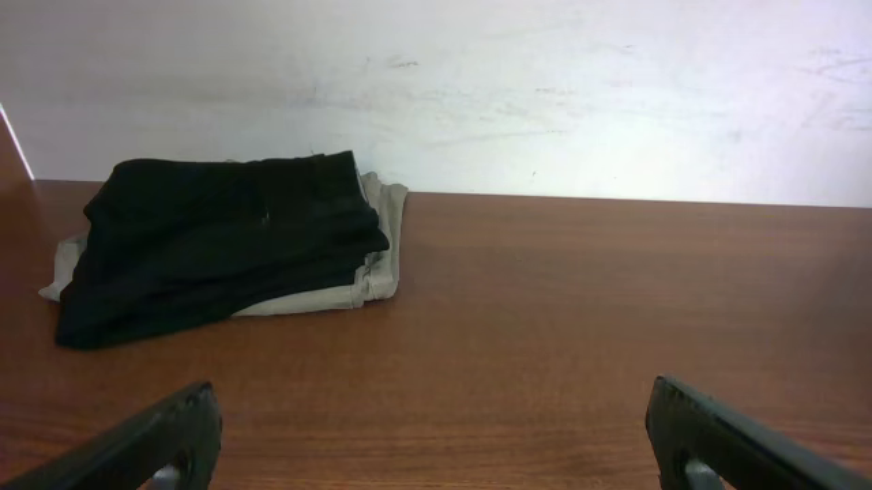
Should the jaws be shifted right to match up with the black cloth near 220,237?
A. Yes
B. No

B

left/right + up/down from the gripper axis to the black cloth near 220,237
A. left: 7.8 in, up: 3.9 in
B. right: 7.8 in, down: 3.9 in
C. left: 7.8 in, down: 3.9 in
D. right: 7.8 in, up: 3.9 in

C

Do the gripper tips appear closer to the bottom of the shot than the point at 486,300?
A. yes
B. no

A

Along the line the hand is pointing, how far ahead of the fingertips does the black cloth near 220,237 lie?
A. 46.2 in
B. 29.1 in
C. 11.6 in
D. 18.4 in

C

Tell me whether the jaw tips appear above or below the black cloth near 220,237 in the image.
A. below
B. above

A

